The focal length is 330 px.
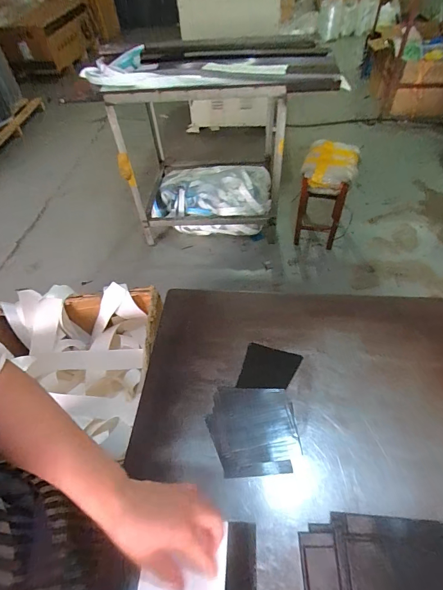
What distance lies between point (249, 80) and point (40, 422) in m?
1.458

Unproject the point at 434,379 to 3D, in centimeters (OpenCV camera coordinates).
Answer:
(34.9, 13.8, 53.7)

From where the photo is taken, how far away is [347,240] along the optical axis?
182.7cm

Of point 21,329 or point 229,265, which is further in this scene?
point 229,265

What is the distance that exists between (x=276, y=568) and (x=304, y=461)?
13.1cm

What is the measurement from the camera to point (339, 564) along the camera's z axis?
403 millimetres

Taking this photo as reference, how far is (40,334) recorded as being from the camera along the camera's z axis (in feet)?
2.869

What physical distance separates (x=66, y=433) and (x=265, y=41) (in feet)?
5.777

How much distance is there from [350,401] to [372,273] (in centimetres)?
132.3

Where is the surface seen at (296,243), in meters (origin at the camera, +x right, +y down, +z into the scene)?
(0.426, -0.295, 1.855)

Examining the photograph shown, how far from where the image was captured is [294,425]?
507 millimetres

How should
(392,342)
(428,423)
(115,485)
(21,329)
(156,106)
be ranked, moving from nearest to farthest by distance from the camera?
1. (115,485)
2. (428,423)
3. (392,342)
4. (21,329)
5. (156,106)

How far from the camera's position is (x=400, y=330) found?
59.4cm

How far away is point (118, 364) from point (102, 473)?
54.3 centimetres

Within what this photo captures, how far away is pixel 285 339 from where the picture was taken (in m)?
0.605

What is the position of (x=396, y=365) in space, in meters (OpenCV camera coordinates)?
(0.297, 0.120, 0.555)

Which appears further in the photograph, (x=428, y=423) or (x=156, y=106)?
(x=156, y=106)

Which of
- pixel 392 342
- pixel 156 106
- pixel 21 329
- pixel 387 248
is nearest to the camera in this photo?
pixel 392 342

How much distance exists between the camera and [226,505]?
442mm

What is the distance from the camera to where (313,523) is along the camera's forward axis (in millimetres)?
428

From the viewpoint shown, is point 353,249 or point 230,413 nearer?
point 230,413

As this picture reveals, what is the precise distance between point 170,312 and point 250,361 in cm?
19.8

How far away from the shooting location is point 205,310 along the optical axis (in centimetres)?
65.9
